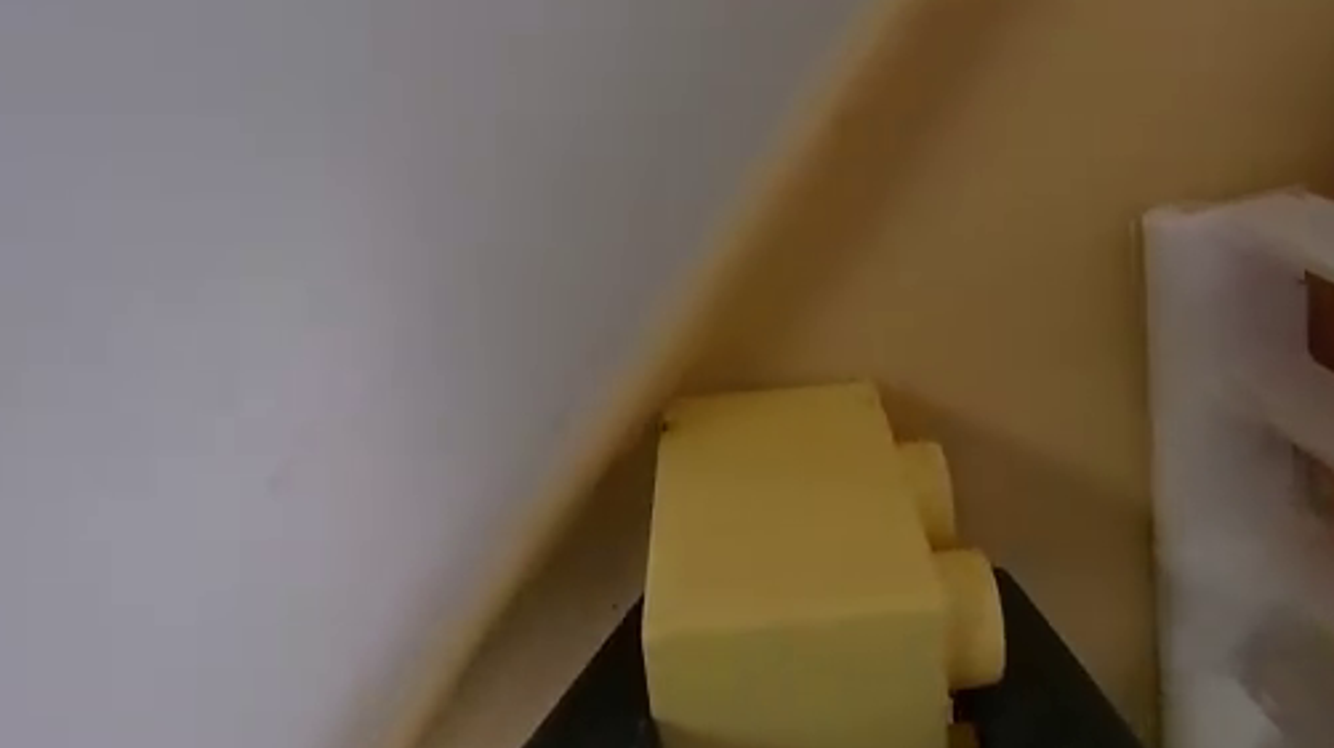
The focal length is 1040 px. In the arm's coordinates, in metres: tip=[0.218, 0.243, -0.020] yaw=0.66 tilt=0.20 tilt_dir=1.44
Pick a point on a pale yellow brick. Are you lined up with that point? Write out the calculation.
Pale yellow brick: pixel (794, 669)
Spot straight below the gripper: (821, 628)
Offset right in the picture: about -0.006 m
Offset up in the picture: about 0.017 m (measured parallel to the ground, though from here the point appears below the landing spot)
Picture right, in the arm's axes = (cos(yaw), sin(yaw)) = (cos(0.66), sin(0.66)) = (0.790, 0.613)
Picture up, in the arm's axes = (-sin(yaw), cos(yaw)) = (-0.613, 0.790)
Move = offset right * picture right + offset up * picture up = -0.006 * (0.790, 0.613) + 0.017 * (-0.613, 0.790) = (-0.015, 0.010) m
Target = tip + move = (0.218, 0.243) + (-0.015, 0.010) = (0.203, 0.253) m
Distance to move = sqrt((-0.015)^2 + 0.010^2) = 0.018 m
Lined up (within 0.02 m)? 0.018 < 0.02, so yes
